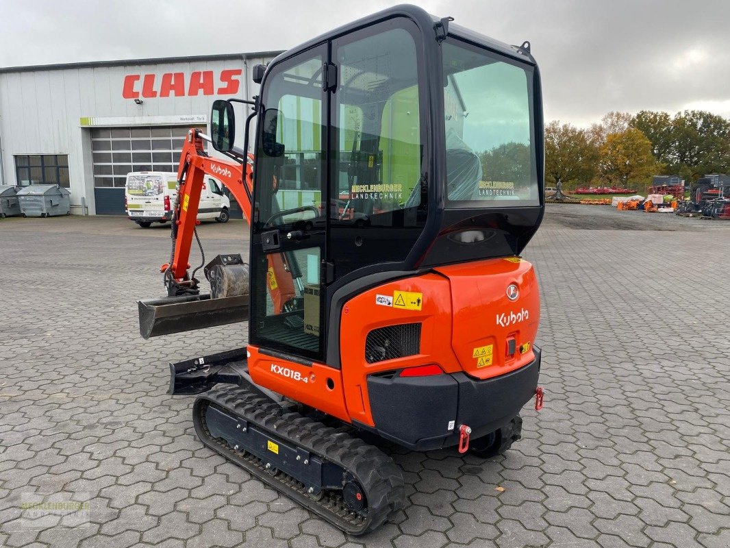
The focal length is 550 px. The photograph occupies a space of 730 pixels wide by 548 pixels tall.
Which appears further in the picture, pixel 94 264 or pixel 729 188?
pixel 729 188

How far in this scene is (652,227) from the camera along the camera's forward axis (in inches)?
919

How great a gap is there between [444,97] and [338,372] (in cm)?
153

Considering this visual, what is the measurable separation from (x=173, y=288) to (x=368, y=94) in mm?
3457

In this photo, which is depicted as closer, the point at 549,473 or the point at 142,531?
the point at 142,531

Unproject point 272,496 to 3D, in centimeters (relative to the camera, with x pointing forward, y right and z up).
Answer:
(323, -55, -132)

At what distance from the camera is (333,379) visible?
3006mm

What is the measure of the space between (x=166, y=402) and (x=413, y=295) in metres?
2.91

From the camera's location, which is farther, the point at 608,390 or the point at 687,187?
the point at 687,187

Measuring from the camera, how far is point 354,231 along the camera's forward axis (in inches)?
115

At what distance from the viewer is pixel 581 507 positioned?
3.18m

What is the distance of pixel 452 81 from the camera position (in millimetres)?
2770

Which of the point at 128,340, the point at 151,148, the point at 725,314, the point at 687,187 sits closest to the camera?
the point at 128,340

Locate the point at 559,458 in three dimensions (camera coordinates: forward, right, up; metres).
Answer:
(3.77, 1.35, -1.28)

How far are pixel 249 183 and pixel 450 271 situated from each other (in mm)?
2046

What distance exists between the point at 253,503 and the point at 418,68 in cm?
254

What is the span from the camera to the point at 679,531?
2971 millimetres

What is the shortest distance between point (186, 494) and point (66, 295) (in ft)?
22.7

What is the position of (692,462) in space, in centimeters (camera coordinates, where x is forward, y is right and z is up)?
(373, 224, -129)

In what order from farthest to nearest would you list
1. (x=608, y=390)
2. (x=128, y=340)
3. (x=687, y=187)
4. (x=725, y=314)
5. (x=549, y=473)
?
(x=687, y=187) → (x=725, y=314) → (x=128, y=340) → (x=608, y=390) → (x=549, y=473)

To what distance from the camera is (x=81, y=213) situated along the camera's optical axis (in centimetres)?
2741

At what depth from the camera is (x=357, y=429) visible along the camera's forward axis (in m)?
3.30

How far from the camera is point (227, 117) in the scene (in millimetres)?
3584
